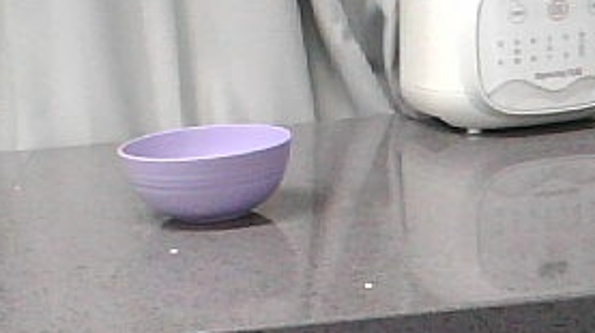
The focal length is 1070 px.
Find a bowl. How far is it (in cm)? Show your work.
Location: (200, 172)
Opposite edges: (125, 174), (284, 174)
Size in the image = 284 - 125 = 159 px
True size: about 11.9 cm
Distance from the camera = focal length * true size / size in the image = 1070 * 11.9 / 159 = 80.1 cm
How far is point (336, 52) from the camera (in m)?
1.200
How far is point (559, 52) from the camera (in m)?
0.992
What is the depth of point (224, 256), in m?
0.735
